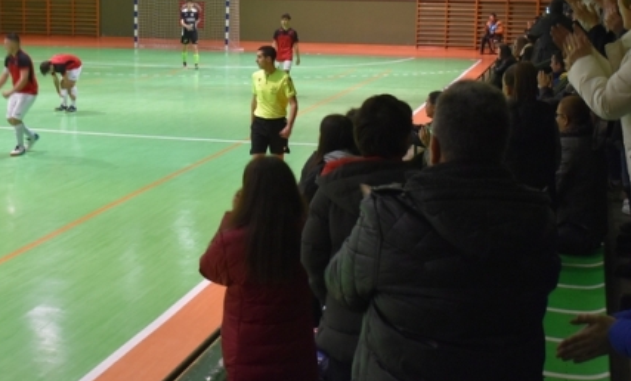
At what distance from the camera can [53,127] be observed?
1785cm

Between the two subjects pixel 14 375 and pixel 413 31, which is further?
pixel 413 31

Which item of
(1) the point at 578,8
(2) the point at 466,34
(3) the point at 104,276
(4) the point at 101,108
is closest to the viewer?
(1) the point at 578,8

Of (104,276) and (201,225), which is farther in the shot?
(201,225)

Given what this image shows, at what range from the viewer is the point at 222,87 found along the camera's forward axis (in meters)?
24.4

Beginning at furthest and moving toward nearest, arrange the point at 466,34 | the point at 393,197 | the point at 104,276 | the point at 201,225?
the point at 466,34 → the point at 201,225 → the point at 104,276 → the point at 393,197

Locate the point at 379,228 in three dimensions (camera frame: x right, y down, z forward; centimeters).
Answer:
(19, 12, 312)

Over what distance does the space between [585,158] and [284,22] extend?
16181 millimetres

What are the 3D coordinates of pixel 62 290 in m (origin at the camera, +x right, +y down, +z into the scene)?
(-2.19, 0.87, 8.74)

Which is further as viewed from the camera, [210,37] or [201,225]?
[210,37]

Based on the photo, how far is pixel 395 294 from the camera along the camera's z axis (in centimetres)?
315

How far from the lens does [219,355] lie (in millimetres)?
5019

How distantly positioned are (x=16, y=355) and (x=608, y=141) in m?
4.77

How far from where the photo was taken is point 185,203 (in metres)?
12.2

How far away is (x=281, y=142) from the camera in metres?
13.1

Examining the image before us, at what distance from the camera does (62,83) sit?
1960 cm

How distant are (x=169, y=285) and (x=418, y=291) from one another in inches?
240

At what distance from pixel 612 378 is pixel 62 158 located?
10908mm

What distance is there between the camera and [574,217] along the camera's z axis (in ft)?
25.5

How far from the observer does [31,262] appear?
9.55 m

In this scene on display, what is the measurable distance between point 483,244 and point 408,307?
304 mm

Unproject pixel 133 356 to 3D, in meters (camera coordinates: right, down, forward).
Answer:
(-1.30, 1.19, 7.23)

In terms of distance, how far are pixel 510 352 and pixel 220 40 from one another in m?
37.8
